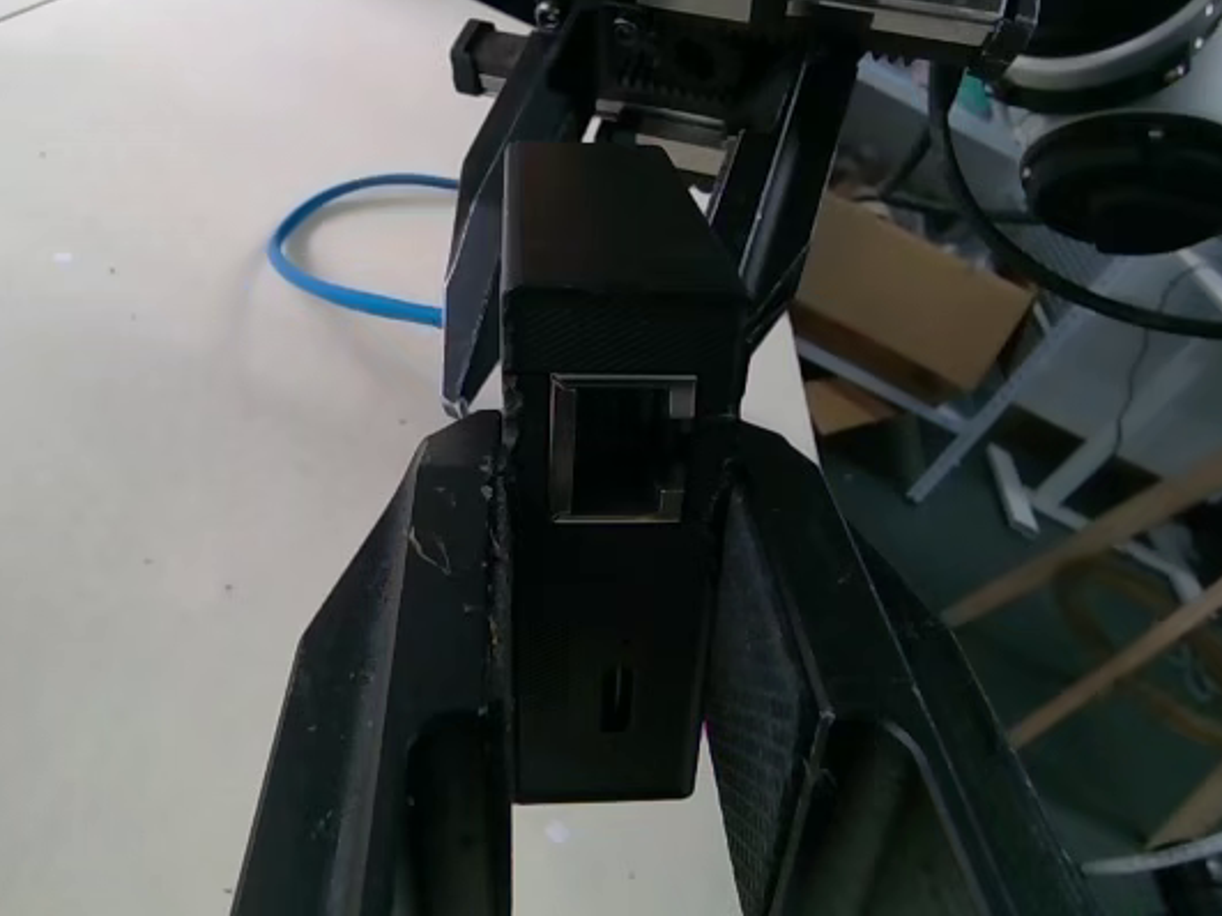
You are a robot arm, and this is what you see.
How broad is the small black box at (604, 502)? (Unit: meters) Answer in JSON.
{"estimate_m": 0.019}

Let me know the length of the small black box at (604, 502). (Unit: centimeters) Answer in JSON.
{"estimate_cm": 7.2}

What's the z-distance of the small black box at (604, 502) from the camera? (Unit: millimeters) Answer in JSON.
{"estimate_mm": 82}

